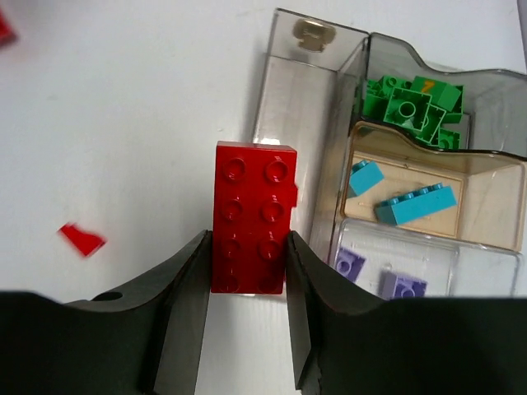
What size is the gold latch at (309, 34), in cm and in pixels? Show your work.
Actual size ≈ 3.6 cm
Edges: (293, 29), (331, 41)
Size in the image = √((331 − 293)² + (41 − 29)²) = 40 px
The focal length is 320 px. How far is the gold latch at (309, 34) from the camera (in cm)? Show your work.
Depth = focal length × actual size / size in the image = 320 × 3.6 / 40 = 28.8 cm
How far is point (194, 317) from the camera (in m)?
0.105
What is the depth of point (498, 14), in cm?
35.9
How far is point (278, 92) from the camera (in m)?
0.317
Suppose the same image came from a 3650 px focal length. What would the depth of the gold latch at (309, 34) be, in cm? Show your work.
Depth = focal length × actual size / size in the image = 3650 × 3.6 / 40 = 328.5 cm
